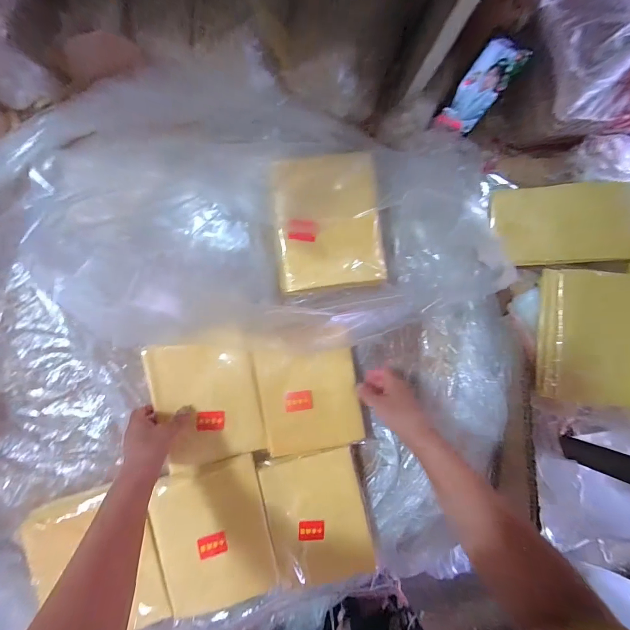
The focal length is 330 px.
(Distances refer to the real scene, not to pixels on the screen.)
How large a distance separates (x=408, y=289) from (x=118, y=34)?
0.55 m

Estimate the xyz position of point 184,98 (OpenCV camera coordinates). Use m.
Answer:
(-0.204, -0.337, 0.517)

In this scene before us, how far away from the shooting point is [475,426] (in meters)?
0.55

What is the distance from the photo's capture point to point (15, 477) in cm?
48.5

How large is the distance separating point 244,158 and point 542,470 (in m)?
0.66

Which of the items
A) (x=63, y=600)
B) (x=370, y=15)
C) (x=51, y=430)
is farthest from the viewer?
(x=51, y=430)

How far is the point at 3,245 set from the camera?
488 millimetres

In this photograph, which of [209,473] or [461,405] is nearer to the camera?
[209,473]

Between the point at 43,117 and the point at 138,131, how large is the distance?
121 millimetres

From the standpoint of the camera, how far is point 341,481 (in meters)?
0.53

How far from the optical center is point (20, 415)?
19.75 inches

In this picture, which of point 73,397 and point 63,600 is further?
point 73,397

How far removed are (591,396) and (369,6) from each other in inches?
28.06

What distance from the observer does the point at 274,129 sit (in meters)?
0.53

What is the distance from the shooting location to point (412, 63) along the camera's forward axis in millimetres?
462

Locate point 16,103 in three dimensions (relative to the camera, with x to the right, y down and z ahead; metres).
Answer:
(-0.436, -0.308, 0.485)

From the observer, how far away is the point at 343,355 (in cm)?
52.9

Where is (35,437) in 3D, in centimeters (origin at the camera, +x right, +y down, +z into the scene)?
(-42.3, 18.5, 50.2)

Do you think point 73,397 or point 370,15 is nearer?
point 370,15

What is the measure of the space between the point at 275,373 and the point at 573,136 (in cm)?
58.6

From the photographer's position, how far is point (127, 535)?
1.103 ft

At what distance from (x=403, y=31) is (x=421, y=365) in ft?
1.65

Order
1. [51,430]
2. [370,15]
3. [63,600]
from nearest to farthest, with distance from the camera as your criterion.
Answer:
1. [63,600]
2. [370,15]
3. [51,430]
